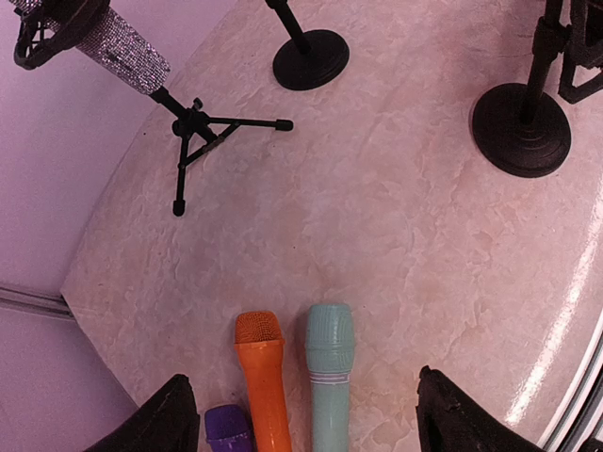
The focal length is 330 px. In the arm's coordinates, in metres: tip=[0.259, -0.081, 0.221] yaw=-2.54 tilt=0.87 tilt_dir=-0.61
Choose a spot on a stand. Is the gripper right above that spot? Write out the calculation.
Stand: pixel (315, 56)
Going straight down, the gripper lands at: (397, 354)
Error right in the image ≈ -0.057 m
Error up in the image ≈ 0.366 m
Image right, in the arm's axes = (cos(yaw), sin(yaw)) = (cos(-2.54), sin(-2.54)) = (-0.824, -0.566)
Image up, in the arm's axes = (-sin(yaw), cos(yaw)) = (0.566, -0.824)
Move = error right * image right + error up * image up = -0.057 * (-0.824, -0.566) + 0.366 * (0.566, -0.824) = (0.254, -0.269) m
Target = tip + move = (0.259, -0.081) + (0.254, -0.269) = (0.513, -0.350) m
Length of the move = sqrt(0.254^2 + (-0.269)^2) = 0.370 m
Lined up (within 0.02 m)? 0.370 >= 0.02, so no
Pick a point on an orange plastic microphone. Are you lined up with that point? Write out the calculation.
Orange plastic microphone: pixel (258, 338)
Going straight down, the gripper lands at: (397, 354)
Error right in the image ≈ -0.117 m
Error up in the image ≈ 0.019 m
Image right, in the arm's axes = (cos(yaw), sin(yaw)) = (cos(-2.54), sin(-2.54)) = (-0.824, -0.566)
Image up, in the arm's axes = (-sin(yaw), cos(yaw)) = (0.566, -0.824)
Move = error right * image right + error up * image up = -0.117 * (-0.824, -0.566) + 0.019 * (0.566, -0.824) = (0.107, 0.051) m
Target = tip + move = (0.259, -0.081) + (0.107, 0.051) = (0.366, -0.030) m
Length of the move = sqrt(0.107^2 + 0.051^2) = 0.119 m
Lined up (within 0.02 m)? 0.119 >= 0.02, so no
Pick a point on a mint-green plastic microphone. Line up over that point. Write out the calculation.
Mint-green plastic microphone: pixel (330, 334)
Going straight down, the gripper lands at: (397, 354)
Error right in the image ≈ -0.050 m
Error up in the image ≈ 0.021 m
Image right, in the arm's axes = (cos(yaw), sin(yaw)) = (cos(-2.54), sin(-2.54)) = (-0.824, -0.566)
Image up, in the arm's axes = (-sin(yaw), cos(yaw)) = (0.566, -0.824)
Move = error right * image right + error up * image up = -0.050 * (-0.824, -0.566) + 0.021 * (0.566, -0.824) = (0.053, 0.011) m
Target = tip + move = (0.259, -0.081) + (0.053, 0.011) = (0.312, -0.070) m
Length of the move = sqrt(0.053^2 + 0.011^2) = 0.054 m
Already lined up (within 0.02 m)? 0.054 >= 0.02, so no
